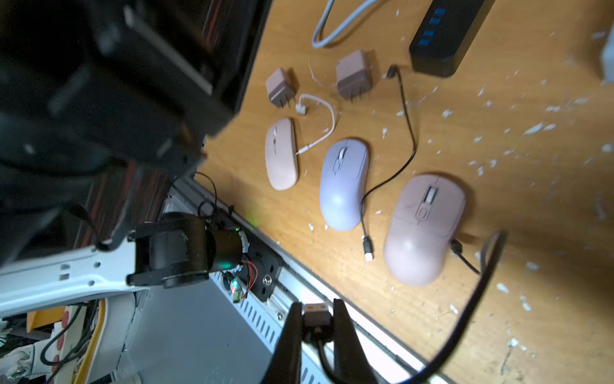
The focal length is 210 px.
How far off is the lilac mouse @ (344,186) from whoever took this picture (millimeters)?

Approx. 258 mm

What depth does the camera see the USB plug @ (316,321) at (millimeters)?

Approx. 85 mm

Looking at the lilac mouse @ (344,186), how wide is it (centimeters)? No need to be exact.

Approx. 6 cm

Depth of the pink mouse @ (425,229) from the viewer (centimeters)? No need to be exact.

Approx. 20 cm

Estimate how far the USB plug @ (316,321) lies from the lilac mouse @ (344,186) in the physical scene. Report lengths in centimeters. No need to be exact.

Approx. 18 cm

